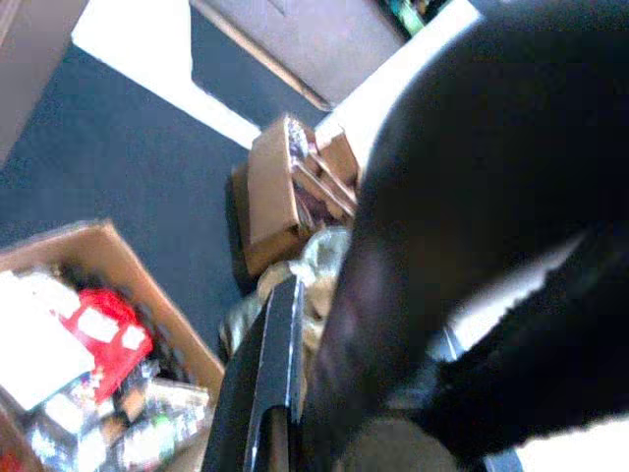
Estimate the distance from the camera to the surface at (116,318). Seen from the camera, the surface at (116,318) lies at a depth of 76.4 cm.
Camera distance of the surface at (128,331)? The camera's distance to the surface at (128,331) comes out to 75.1 cm.
From the surface at (162,453), how far is the surface at (137,313)? The distance separating the surface at (162,453) and the surface at (137,313) is roughly 27.2 cm.
